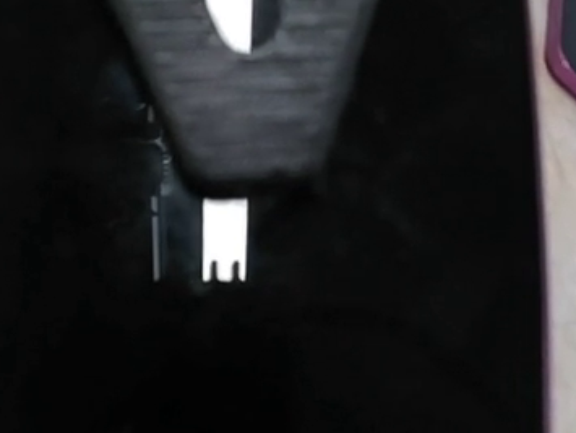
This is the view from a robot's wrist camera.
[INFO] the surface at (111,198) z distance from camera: 9 cm
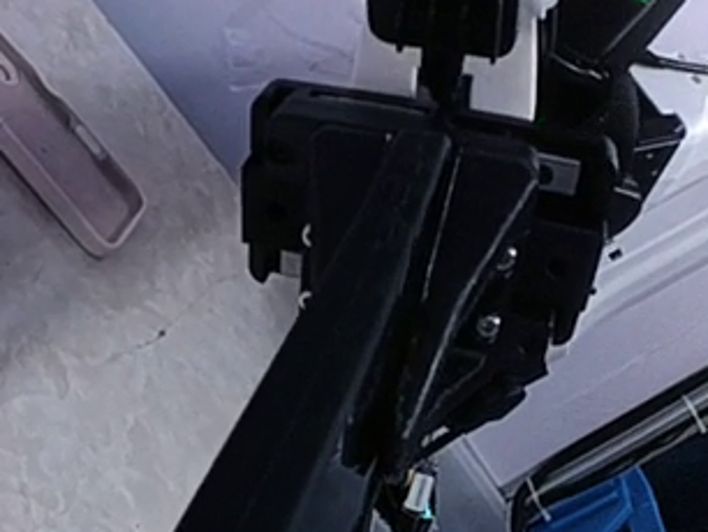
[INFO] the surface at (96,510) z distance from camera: 31 cm
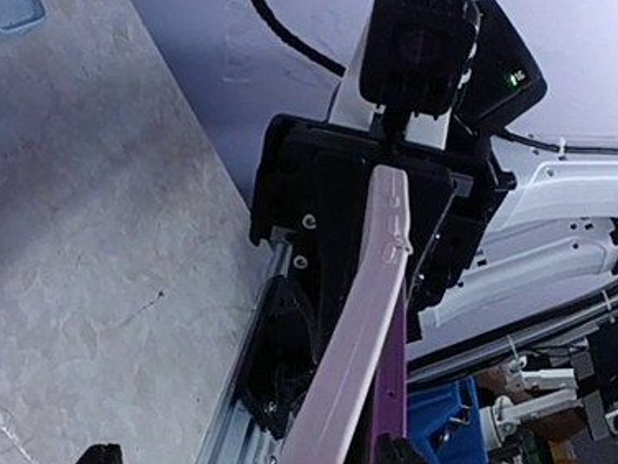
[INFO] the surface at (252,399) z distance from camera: 48 cm
